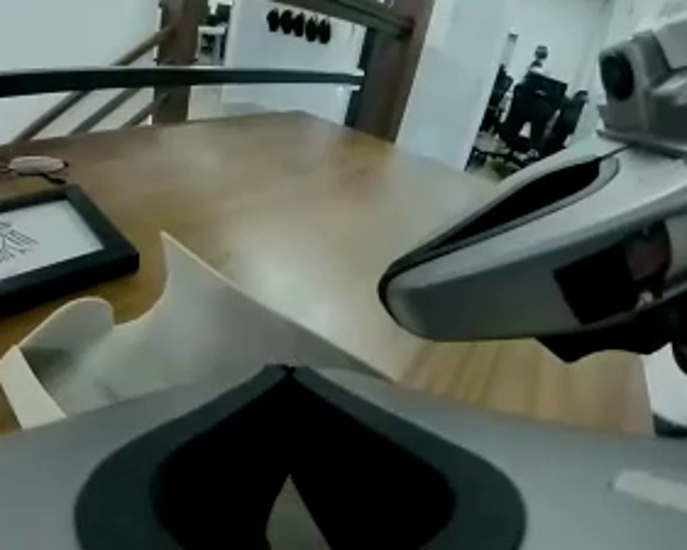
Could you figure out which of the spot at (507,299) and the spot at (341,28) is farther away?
spot at (341,28)

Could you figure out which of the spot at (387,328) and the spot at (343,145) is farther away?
spot at (343,145)

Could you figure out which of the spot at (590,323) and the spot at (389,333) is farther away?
spot at (389,333)

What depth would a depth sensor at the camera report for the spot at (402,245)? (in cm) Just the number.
32.2

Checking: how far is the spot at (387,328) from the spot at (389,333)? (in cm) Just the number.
0.4

